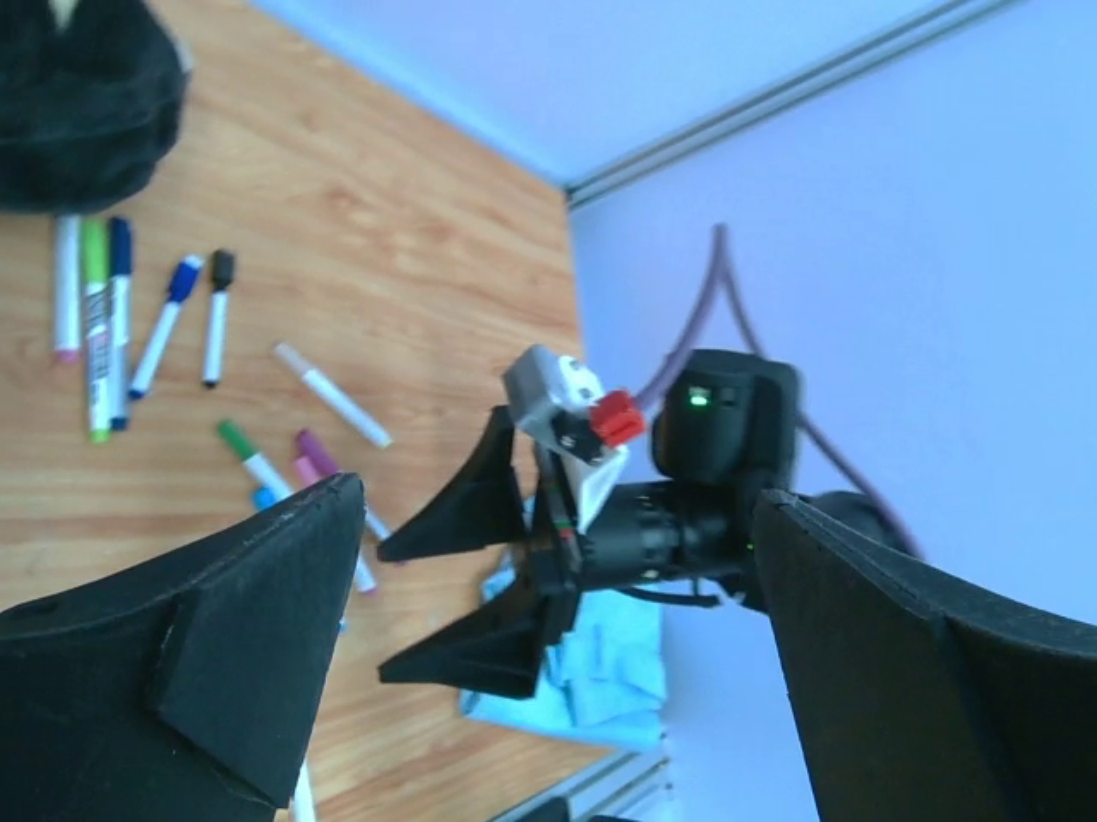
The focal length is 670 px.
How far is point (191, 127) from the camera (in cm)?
49.5
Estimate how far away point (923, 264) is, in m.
0.701
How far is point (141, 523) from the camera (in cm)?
41.4
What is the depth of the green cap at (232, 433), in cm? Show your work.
Actual size ~ 3.1 cm
Endpoints: (221, 421), (251, 456)
Apparent size = sqrt((251 - 221)**2 + (456 - 421)**2) = 46 px
Depth = focal length * actual size / apparent size = 670 * 3.1 / 46 = 45.2 cm
